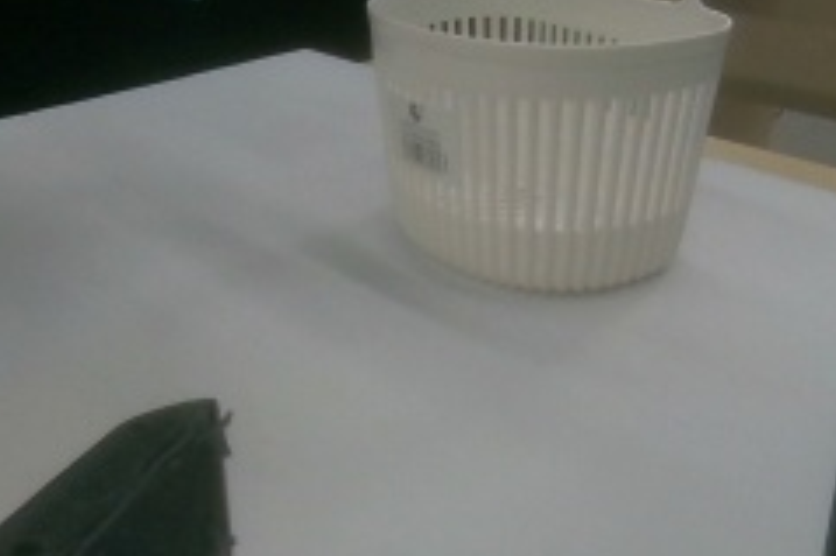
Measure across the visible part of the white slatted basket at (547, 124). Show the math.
Physical span ≈ 13.4 cm
Opposite edges: (383, 131), (704, 131)
Span in pixels = 704 − 383 = 321 px
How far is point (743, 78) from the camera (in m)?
1.66
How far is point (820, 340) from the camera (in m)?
0.30
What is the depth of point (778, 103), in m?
1.63
